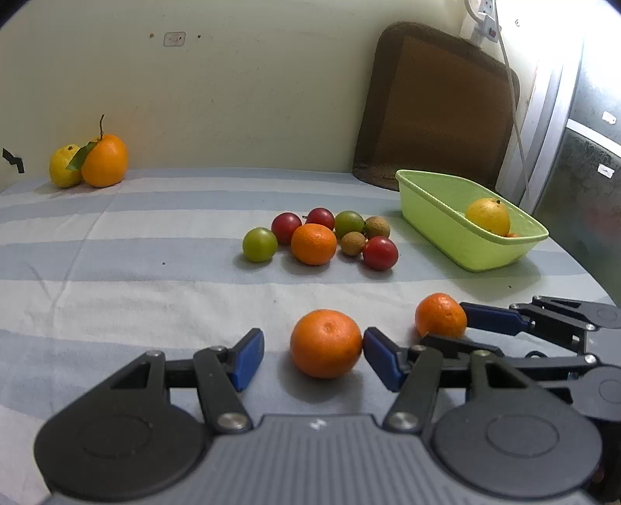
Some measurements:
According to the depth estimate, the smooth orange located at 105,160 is 11.8 in from the camera.
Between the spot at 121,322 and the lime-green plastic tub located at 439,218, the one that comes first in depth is the spot at 121,322.
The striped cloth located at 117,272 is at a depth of 7.6 in.
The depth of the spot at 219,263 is 8.9 in.
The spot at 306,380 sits 6.2 in from the camera.
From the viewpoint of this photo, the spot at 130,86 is 12.3 in away.
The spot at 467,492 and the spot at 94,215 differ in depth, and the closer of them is the spot at 467,492.
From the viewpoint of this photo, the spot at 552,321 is 5.5 in away.
